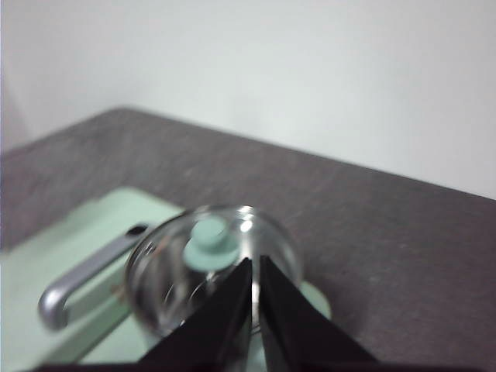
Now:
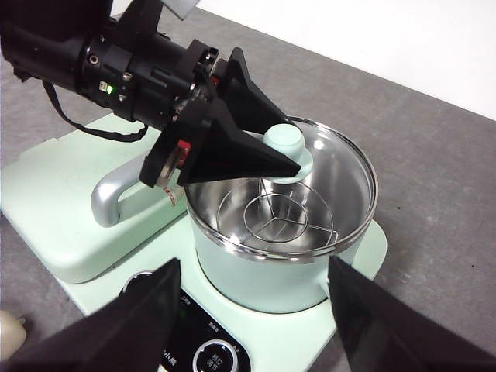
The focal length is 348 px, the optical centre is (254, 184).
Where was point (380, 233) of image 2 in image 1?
[322, 302]
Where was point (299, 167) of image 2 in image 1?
[227, 252]
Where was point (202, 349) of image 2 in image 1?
out of view
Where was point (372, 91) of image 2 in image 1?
[309, 166]
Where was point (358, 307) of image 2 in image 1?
on the gripper
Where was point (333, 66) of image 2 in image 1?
[273, 148]
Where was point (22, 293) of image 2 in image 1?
out of view
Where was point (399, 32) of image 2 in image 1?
[322, 116]
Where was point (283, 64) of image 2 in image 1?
[228, 152]
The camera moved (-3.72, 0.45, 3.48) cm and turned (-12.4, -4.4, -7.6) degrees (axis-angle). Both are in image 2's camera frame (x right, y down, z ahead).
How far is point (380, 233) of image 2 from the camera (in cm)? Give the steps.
Match in image 1: (322, 302)
Lens distortion: small
Without the rotation = (322, 302) rotated by (12.4, 4.4, 7.6) degrees = (335, 233)
Parallax in x = 335 - 380 = -45 px
Pixels from centre = 335 - 254 = 81 px
Depth = (focal length * move right - pixels from centre * move ahead) / parallax = (348 * (-3.72) - 81 * 3.48) / (-45) = (-1294.56 - 281.88) / (-45) = -1576.44 / (-45) = 35.0 cm
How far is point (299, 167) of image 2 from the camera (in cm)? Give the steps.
Match in image 1: (227, 252)
Lens distortion: small
Without the rotation = (227, 252) rotated by (12.4, 4.4, 7.6) degrees = (250, 174)
Parallax in x = 250 - 299 = -49 px
Pixels from centre = 250 - 254 = -4 px
Depth = (focal length * move right - pixels from centre * move ahead) / parallax = (348 * (-3.72) - (-4) * 3.48) / (-49) = (-1294.56 - (-13.92)) / (-49) = -1280.64 / (-49) = 26.1 cm
